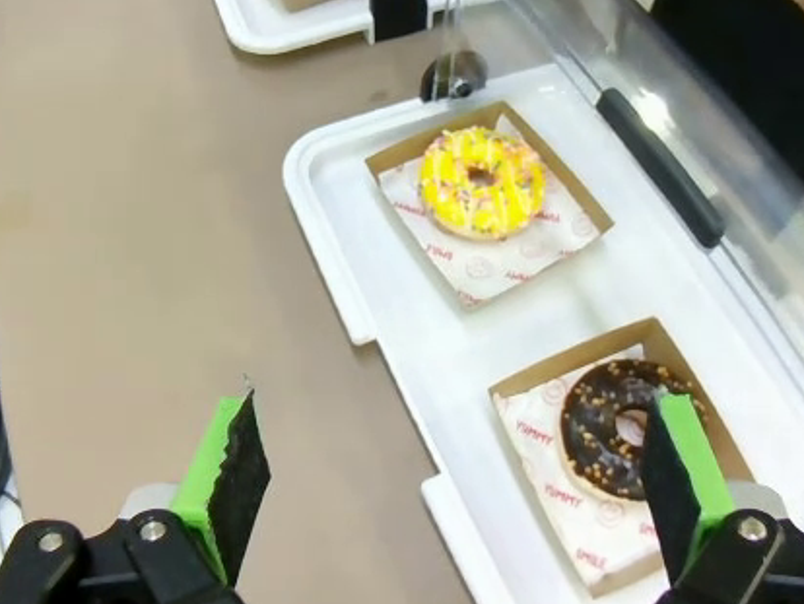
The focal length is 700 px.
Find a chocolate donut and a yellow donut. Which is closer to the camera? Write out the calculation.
Chocolate donut: at (616, 387), depth: about 42.1 cm
Yellow donut: at (482, 177), depth: about 51.1 cm
Compare the depths: 42.1 < 51.1
Closer to the camera: chocolate donut
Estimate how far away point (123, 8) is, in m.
0.66
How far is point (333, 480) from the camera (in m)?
0.41
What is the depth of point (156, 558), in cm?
8.6
